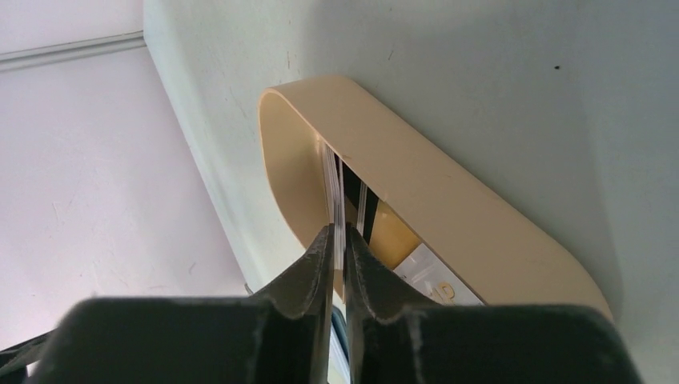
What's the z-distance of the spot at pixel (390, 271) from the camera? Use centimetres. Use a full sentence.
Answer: The estimated depth of the spot at pixel (390, 271) from the camera is 9.5 centimeters.
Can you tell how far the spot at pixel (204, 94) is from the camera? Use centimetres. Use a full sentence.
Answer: Relative to the camera, the spot at pixel (204, 94) sits at a depth of 49.8 centimeters.
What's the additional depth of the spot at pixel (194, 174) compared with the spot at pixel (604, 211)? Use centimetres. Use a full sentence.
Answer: Seen from the camera, the spot at pixel (194, 174) lies further off than the spot at pixel (604, 211) by about 85.7 centimeters.
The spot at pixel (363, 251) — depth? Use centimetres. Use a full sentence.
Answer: The camera sees the spot at pixel (363, 251) at a depth of 11.0 centimeters.
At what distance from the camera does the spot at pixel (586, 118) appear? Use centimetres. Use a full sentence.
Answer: The distance between the lens and the spot at pixel (586, 118) is 9.5 centimeters.
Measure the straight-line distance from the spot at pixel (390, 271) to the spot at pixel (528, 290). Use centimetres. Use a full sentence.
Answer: The distance of the spot at pixel (390, 271) from the spot at pixel (528, 290) is about 4.0 centimeters.
